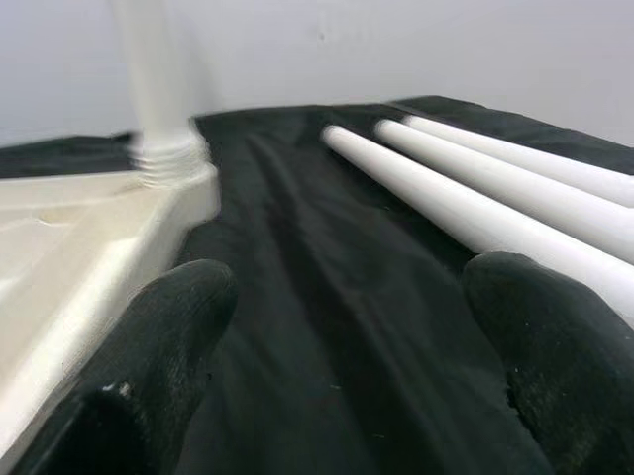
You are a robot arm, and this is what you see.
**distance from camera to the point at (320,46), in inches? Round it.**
21in

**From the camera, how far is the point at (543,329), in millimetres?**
71mm

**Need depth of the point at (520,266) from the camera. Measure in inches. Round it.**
3in

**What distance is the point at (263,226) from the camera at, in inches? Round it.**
11in

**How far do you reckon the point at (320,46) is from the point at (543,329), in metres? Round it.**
0.53m

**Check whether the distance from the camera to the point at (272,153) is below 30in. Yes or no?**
yes

